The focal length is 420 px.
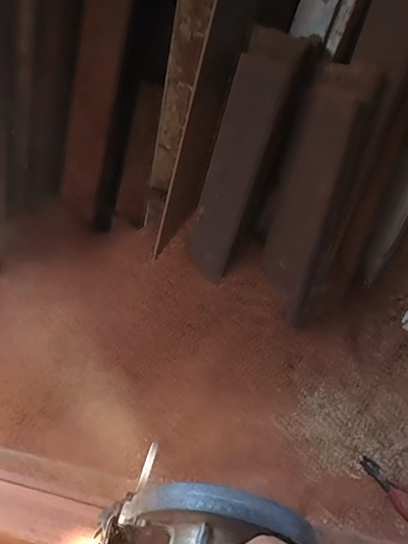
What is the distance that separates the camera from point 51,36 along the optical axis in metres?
0.976

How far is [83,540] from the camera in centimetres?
53.1

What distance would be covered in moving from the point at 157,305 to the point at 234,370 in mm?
263

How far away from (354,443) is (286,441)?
0.568 ft

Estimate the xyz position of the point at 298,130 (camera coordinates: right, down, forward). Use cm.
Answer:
(19.8, -29.9, 88.4)

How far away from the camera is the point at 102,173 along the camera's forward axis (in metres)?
1.177

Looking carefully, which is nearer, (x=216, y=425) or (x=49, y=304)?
(x=216, y=425)

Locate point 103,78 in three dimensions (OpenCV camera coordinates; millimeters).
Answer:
(-248, -478, 1038)

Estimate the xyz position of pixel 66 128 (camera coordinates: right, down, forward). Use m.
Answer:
(-0.369, -0.386, 1.126)

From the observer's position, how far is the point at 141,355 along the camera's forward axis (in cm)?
109.6

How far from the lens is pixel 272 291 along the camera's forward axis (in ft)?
3.529

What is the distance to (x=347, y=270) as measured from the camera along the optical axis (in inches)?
42.59

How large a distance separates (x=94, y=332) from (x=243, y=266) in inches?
17.08

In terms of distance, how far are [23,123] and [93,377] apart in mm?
689

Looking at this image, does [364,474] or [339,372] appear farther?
[339,372]

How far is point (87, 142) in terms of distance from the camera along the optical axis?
3.734ft

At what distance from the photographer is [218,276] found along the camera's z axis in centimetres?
107.5

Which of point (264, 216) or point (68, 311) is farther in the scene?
point (68, 311)

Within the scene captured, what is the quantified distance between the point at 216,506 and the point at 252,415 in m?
0.615

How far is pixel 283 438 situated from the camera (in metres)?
1.011

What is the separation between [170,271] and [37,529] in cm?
68.0
